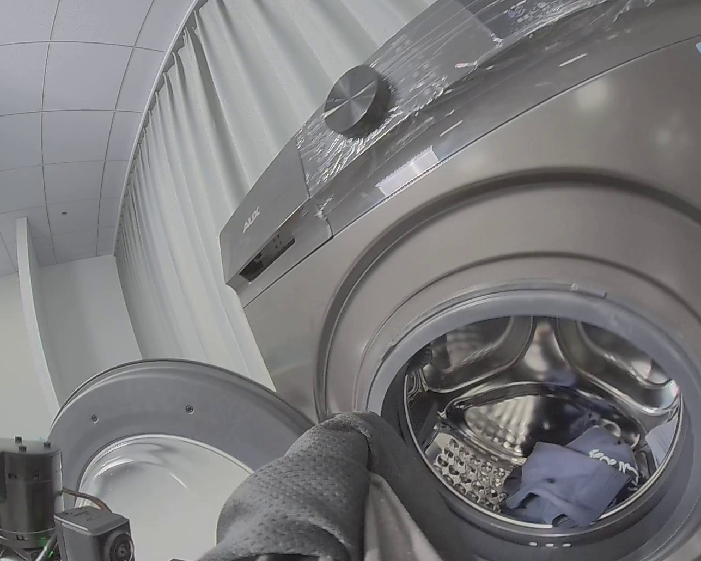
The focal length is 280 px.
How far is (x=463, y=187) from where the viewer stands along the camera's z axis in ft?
0.590

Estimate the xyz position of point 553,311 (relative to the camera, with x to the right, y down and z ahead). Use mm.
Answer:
(129, 16, 156)

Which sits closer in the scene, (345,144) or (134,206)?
(345,144)

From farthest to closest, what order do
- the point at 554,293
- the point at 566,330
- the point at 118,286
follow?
the point at 118,286
the point at 566,330
the point at 554,293

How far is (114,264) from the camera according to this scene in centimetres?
329.9

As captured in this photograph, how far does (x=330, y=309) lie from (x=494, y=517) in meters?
0.338

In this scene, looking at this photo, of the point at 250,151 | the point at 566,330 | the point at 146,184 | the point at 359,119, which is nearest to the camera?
the point at 359,119

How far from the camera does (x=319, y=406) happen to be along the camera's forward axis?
321mm

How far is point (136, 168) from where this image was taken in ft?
7.805

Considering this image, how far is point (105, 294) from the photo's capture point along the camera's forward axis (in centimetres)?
307.2

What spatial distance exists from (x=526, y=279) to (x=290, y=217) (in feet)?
0.696

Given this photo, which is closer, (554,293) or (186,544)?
(554,293)

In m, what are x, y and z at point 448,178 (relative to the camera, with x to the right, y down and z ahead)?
(0.066, -0.070, 0.184)

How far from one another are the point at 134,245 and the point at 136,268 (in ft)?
0.886

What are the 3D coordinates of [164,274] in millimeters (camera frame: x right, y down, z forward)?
(-1477, -85, 2019)

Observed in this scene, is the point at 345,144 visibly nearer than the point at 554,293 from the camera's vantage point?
No

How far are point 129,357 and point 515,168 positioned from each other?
4.253 metres

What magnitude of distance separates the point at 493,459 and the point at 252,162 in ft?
4.246

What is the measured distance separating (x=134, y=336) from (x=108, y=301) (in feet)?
1.991

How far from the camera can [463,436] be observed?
1.709 ft

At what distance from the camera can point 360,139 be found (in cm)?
21.4

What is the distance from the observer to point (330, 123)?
0.221m

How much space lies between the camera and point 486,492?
0.375 metres
